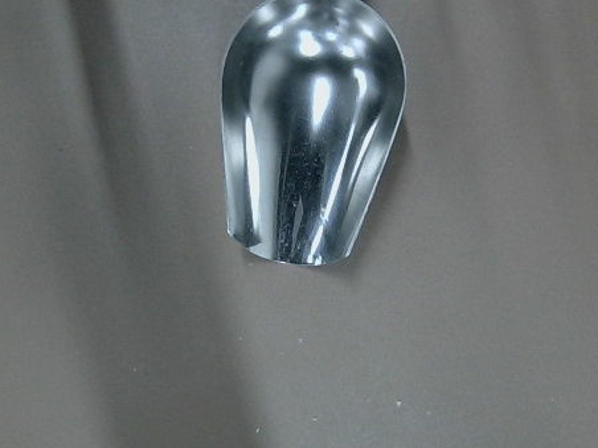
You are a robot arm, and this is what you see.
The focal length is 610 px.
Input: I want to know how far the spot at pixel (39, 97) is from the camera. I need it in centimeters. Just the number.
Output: 36.4
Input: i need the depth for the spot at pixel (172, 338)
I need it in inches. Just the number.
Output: 14.2
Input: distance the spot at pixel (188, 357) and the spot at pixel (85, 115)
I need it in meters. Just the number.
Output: 0.155
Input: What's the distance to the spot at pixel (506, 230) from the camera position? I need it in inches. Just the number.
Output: 13.9
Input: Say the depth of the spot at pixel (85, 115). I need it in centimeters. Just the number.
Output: 36.3
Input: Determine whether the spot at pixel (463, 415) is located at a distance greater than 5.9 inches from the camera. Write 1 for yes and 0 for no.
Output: 1
